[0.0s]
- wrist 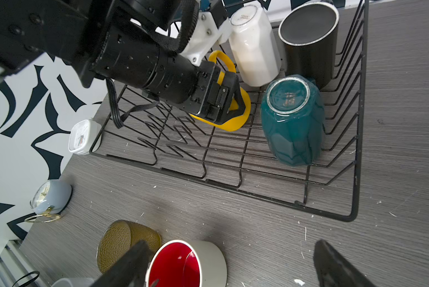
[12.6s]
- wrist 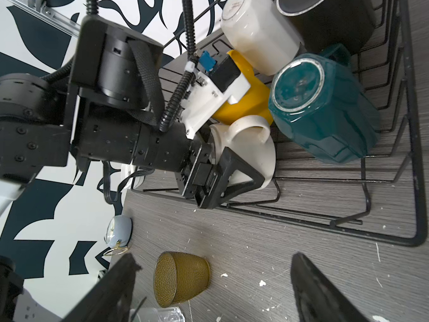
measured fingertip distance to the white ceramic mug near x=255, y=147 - 187 millimetres
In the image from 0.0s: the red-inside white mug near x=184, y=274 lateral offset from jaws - 74 millimetres left
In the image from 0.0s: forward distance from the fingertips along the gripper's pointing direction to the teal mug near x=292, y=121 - 128 millimetres
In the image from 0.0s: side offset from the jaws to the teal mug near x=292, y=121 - 68 millimetres right
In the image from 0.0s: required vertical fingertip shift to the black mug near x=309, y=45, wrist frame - 83 millimetres up
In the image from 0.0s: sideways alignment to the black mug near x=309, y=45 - 108 millimetres right
